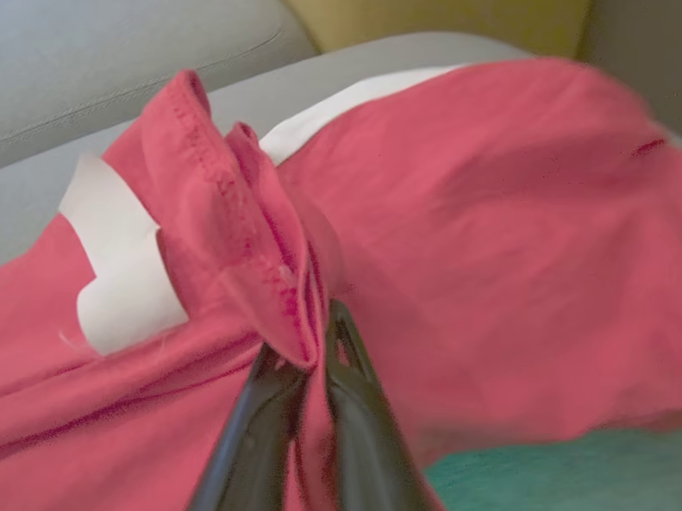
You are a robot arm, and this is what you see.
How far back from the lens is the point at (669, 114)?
About 48.6 centimetres.

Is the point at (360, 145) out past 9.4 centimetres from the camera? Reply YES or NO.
YES

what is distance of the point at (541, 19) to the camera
49.0 centimetres, roughly.

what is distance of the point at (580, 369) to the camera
About 12.1 centimetres.

